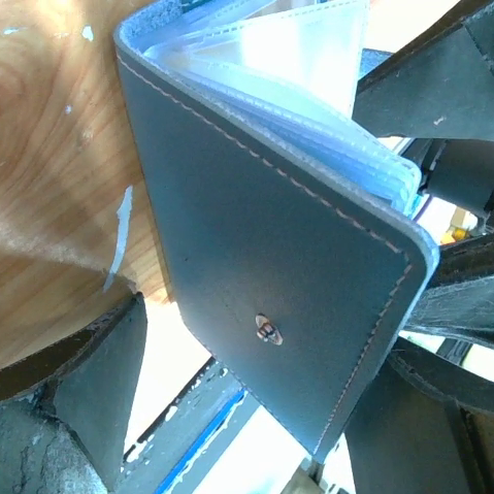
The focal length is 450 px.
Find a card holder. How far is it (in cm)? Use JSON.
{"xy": [296, 252], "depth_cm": 8.5}
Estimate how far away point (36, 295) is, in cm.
11.4
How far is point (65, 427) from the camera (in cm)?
7.8
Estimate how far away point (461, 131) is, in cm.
15.3
